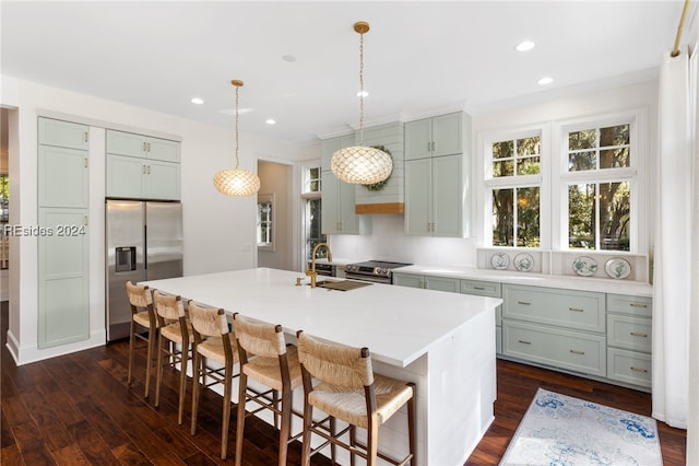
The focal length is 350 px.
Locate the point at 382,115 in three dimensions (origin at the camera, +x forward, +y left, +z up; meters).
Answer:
(4.61, -0.44, 1.53)

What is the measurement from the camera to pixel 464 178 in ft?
14.0

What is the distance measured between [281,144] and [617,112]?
4675 millimetres

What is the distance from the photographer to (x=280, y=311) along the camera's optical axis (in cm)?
224

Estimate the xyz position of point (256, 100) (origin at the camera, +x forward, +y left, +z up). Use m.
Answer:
(4.09, 1.08, 1.54)

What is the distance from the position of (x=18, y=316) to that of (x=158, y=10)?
347 cm

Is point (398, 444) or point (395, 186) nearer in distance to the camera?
point (398, 444)

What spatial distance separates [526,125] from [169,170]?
452 cm

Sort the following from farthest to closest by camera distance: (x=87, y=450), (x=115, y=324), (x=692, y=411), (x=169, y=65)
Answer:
1. (x=115, y=324)
2. (x=169, y=65)
3. (x=87, y=450)
4. (x=692, y=411)

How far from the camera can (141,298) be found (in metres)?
2.80

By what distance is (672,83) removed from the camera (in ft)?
8.29

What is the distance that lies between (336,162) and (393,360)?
1.56 meters

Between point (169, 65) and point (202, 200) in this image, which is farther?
point (202, 200)

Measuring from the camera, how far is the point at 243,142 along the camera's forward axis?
18.2 feet

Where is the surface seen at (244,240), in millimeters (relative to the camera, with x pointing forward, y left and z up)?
(5590, 1672, -113)

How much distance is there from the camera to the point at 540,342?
3.46m

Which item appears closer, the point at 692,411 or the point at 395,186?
the point at 692,411

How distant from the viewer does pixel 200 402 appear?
279cm

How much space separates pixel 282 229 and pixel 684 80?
6.05 metres

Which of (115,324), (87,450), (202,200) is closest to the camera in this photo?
(87,450)

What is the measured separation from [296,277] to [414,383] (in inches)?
81.7

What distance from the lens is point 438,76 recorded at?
11.2ft

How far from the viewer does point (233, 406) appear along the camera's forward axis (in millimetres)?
2711
